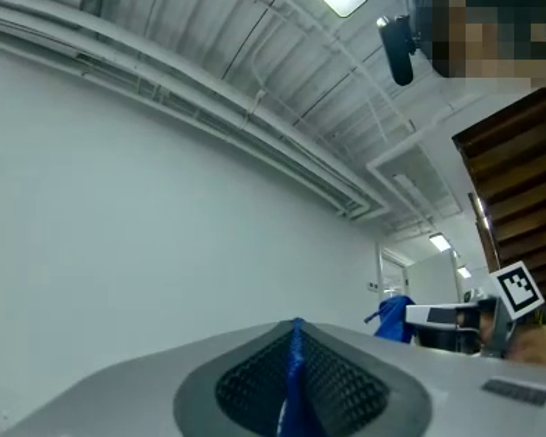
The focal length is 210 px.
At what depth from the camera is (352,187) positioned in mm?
1992

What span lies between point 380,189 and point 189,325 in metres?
2.35

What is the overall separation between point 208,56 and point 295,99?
0.78m

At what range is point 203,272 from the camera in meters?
1.30

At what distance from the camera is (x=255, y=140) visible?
1781 mm

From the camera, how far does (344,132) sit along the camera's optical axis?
1.80 metres

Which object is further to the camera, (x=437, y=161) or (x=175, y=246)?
(x=437, y=161)

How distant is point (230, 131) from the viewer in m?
1.67

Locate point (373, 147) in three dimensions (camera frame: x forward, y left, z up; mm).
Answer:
(1874, -985, 709)

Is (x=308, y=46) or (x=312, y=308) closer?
(x=308, y=46)

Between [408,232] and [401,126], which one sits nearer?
[401,126]

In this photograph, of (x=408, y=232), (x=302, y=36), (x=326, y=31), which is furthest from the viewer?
(x=408, y=232)

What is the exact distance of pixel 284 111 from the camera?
1731 millimetres

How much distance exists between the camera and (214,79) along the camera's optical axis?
1.21m

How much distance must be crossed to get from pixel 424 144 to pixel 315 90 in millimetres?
1050

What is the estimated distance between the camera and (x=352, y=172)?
178.0cm

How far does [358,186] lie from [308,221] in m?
0.59

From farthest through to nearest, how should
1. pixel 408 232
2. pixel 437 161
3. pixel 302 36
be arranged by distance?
pixel 408 232, pixel 437 161, pixel 302 36

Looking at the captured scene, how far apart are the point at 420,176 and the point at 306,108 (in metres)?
1.54

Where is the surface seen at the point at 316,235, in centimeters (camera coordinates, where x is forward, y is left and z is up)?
(199.9, -42.4, -16.3)

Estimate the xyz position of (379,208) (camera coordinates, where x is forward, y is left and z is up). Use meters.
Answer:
(2.216, -1.213, 0.115)

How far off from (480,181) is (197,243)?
2.59 metres

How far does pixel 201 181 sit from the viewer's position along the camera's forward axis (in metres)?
1.53
